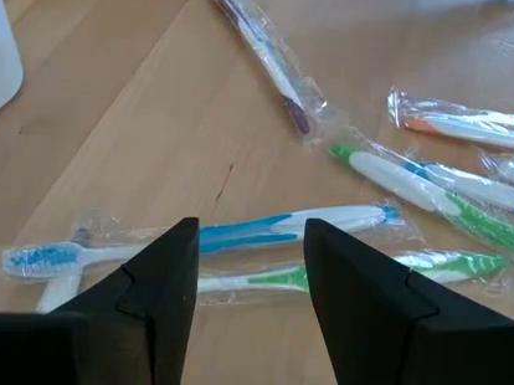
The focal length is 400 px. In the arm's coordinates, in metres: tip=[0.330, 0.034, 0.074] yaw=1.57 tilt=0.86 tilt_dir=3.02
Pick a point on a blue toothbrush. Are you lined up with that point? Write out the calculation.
Blue toothbrush: at (235, 232)
Spot straight below the gripper: (212, 294)
Error right in the picture: about 0.010 m
Error up in the picture: about 0.025 m
Picture right, in the arm's axes = (cos(yaw), sin(yaw)) = (cos(1.57), sin(1.57)) = (0.001, 1.000)
Picture up, in the arm's axes = (-sin(yaw), cos(yaw)) = (-1.000, 0.001)
Move = error right * picture right + error up * picture up = 0.010 * (0.001, 1.000) + 0.025 * (-1.000, 0.001) = (-0.025, 0.010) m
Goal = tip + move = (0.330, 0.034) + (-0.025, 0.010) = (0.305, 0.044) m
Distance to move = sqrt((-0.025)^2 + 0.010^2) = 0.027 m
Lined up (within 0.02 m)? 0.027 >= 0.02, so no
